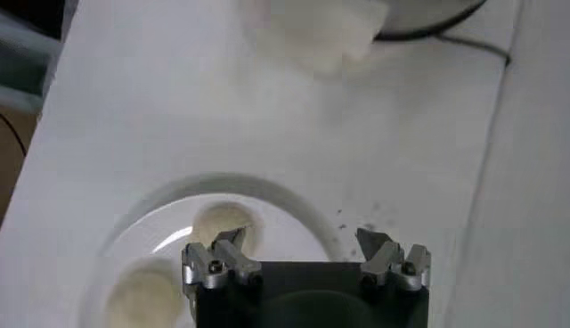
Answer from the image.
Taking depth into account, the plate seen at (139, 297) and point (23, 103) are thirty-two inches apart.
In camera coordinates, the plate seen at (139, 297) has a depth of thirteen inches.
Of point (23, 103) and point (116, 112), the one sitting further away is point (23, 103).
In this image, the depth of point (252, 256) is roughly fifteen inches.
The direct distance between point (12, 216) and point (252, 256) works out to eleven inches.
